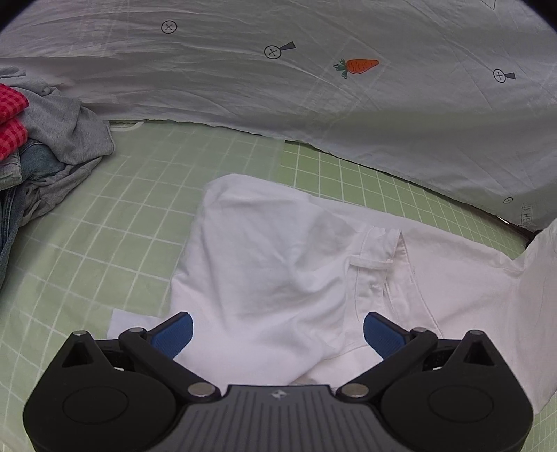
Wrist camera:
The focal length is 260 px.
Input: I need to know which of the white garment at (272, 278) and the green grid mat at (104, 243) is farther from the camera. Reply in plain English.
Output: I'd go with the green grid mat.
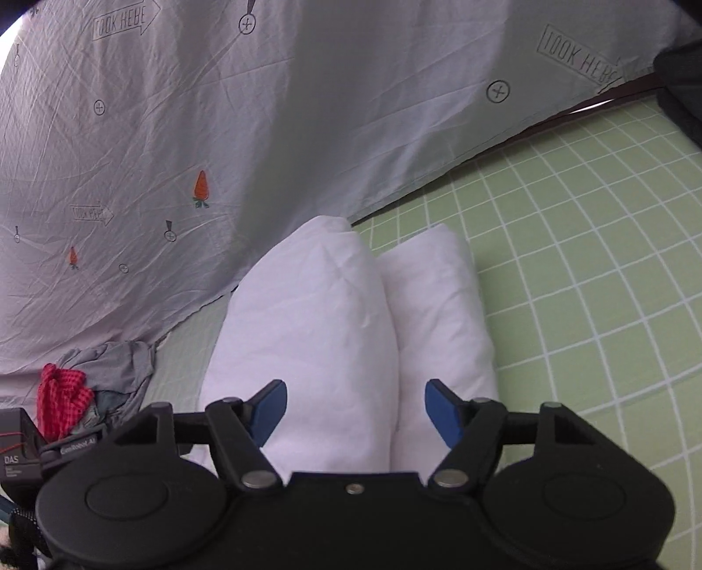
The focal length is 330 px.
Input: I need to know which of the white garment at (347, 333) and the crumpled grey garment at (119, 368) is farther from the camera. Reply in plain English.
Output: I'd go with the crumpled grey garment.
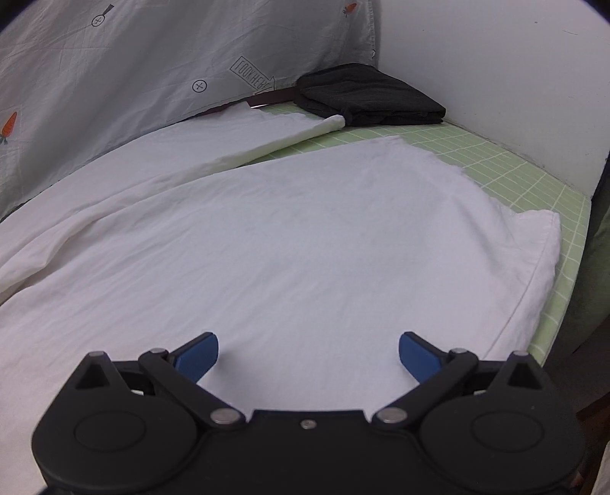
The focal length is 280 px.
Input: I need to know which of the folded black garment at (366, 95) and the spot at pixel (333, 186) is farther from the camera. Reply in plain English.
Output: I'd go with the folded black garment at (366, 95).
